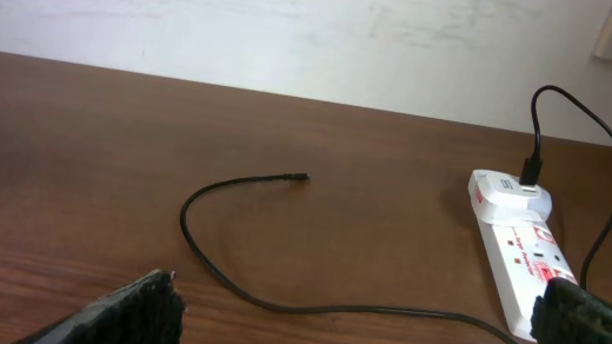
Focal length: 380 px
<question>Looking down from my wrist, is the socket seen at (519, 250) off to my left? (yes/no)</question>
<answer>no</answer>
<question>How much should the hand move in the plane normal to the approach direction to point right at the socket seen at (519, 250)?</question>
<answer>right 13.8 centimeters / down 14.6 centimeters</answer>
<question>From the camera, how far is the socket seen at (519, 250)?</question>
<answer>33.4 centimeters</answer>
